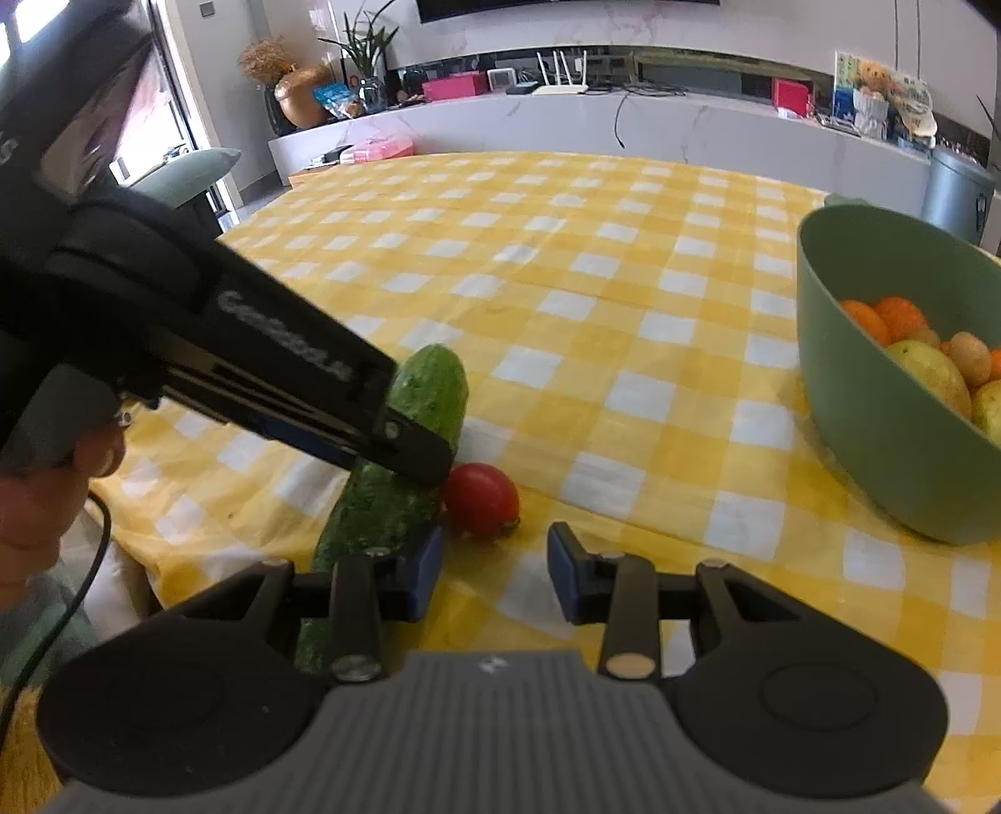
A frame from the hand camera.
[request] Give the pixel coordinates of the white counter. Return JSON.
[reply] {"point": [625, 119]}
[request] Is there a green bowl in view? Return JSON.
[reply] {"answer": true}
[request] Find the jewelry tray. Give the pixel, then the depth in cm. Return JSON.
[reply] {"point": null, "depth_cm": null}
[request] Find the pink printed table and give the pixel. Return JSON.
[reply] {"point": null}
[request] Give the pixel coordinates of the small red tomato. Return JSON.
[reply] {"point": [482, 499]}
